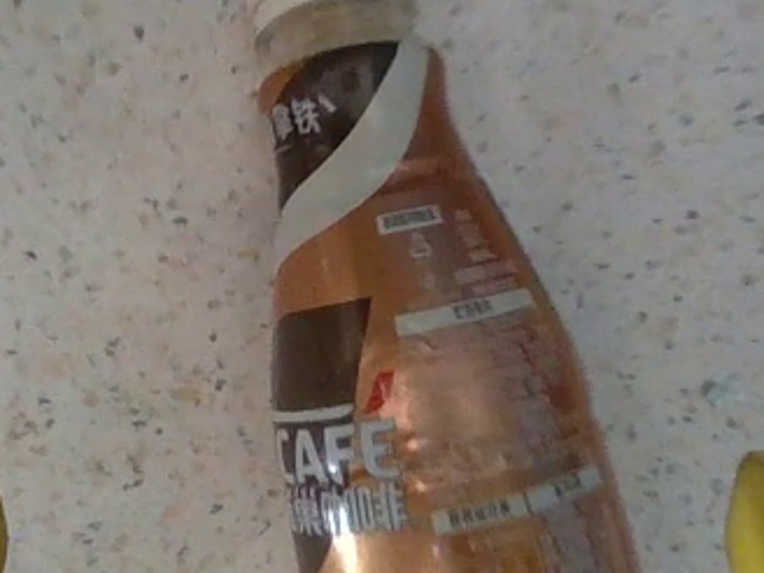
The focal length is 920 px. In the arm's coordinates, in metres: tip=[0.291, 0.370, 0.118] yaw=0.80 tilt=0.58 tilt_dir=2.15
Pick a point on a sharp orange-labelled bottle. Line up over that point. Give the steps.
Sharp orange-labelled bottle: at (453, 506)
Spot straight below the gripper: (312, 407)
Error right in the image ~ 0.021 m
Error up in the image ~ -0.014 m
Image right, in the arm's axes = (cos(yaw), sin(yaw)) = (cos(0.80), sin(0.80)) = (0.697, 0.717)
Image up, in the arm's axes = (-sin(yaw), cos(yaw)) = (-0.717, 0.697)
Move = error right * image right + error up * image up = 0.021 * (0.697, 0.717) + (-0.014) * (-0.717, 0.697) = (0.025, 0.005) m
New position = tip + move = (0.291, 0.370) + (0.025, 0.005) = (0.316, 0.375) m
Length of the move = sqrt(0.025**2 + 0.005**2) = 0.025 m
Lined up before moving (within 0.02 m)? 0.025 >= 0.02, so no
